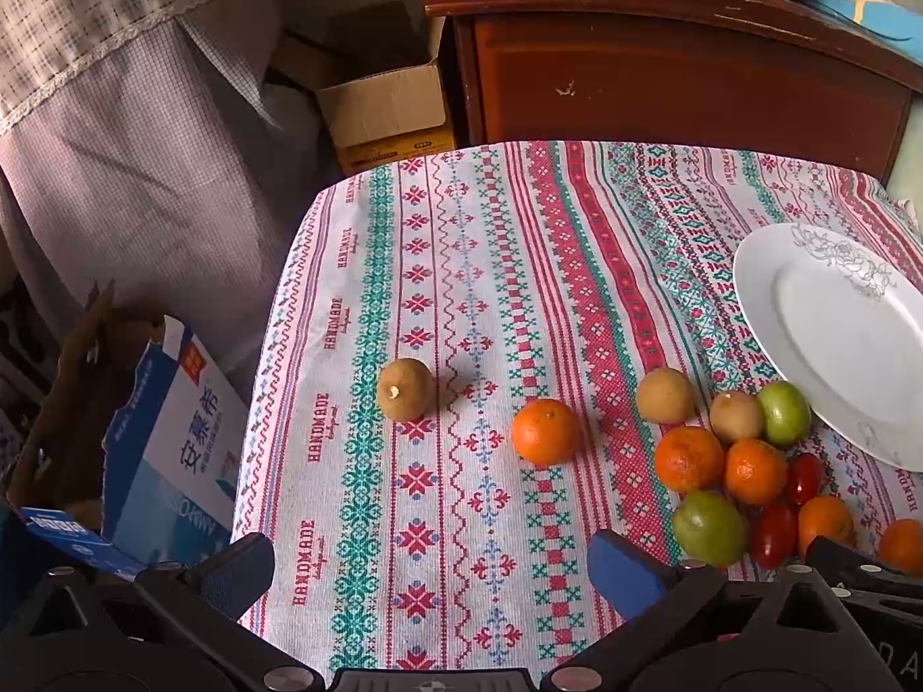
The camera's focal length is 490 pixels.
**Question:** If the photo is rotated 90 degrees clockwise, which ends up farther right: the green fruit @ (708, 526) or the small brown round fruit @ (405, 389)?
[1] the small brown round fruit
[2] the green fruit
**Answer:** 1

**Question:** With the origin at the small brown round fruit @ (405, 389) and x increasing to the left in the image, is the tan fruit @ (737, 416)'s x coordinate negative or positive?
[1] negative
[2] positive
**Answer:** 1

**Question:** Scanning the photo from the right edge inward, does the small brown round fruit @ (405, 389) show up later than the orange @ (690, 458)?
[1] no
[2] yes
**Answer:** 2

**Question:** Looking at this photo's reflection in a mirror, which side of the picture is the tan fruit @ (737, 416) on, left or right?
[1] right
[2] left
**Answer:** 2

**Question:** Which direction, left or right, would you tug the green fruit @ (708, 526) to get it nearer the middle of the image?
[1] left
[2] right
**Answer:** 1

